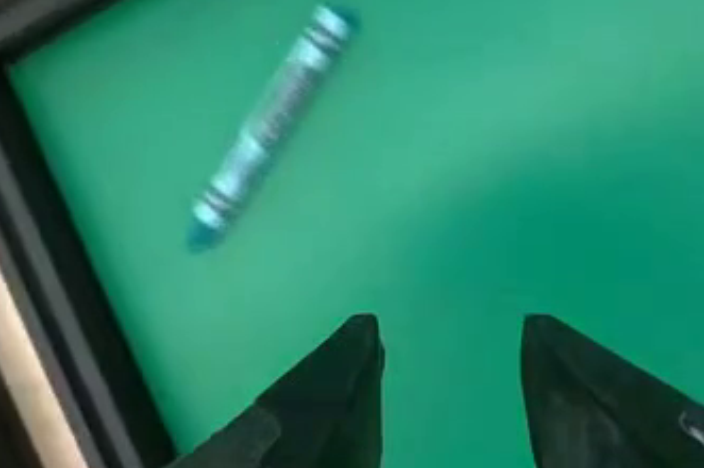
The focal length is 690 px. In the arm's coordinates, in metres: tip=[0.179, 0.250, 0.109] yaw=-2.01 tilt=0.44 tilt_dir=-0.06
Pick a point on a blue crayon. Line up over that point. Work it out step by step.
Blue crayon: pixel (317, 49)
Going straight down, the gripper lands at: (481, 311)
Offset right in the image ≈ -0.050 m
Offset up in the image ≈ 0.084 m
Image right, in the arm's axes = (cos(yaw), sin(yaw)) = (cos(-2.01), sin(-2.01)) = (-0.425, -0.905)
Image up, in the arm's axes = (-sin(yaw), cos(yaw)) = (0.905, -0.425)
Move = offset right * image right + offset up * image up = -0.050 * (-0.425, -0.905) + 0.084 * (0.905, -0.425) = (0.097, 0.010) m
Goal = tip + move = (0.179, 0.250) + (0.097, 0.010) = (0.276, 0.260) m
Distance to move = sqrt(0.097^2 + 0.010^2) = 0.098 m
Lined up to begin with (within 0.02 m)? 0.098 >= 0.02, so no
